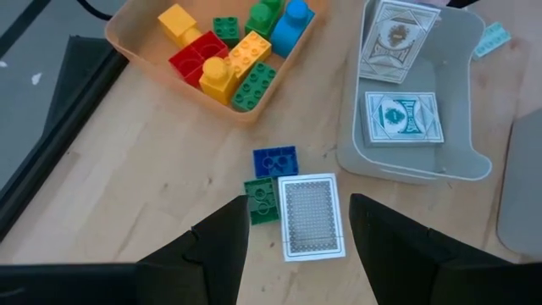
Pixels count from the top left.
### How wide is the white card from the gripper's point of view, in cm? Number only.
6.4

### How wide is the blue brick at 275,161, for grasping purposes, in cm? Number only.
3.4

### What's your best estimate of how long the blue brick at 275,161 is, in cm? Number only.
5.0

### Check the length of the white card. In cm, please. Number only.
9.1

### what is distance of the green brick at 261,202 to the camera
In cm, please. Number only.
29.5

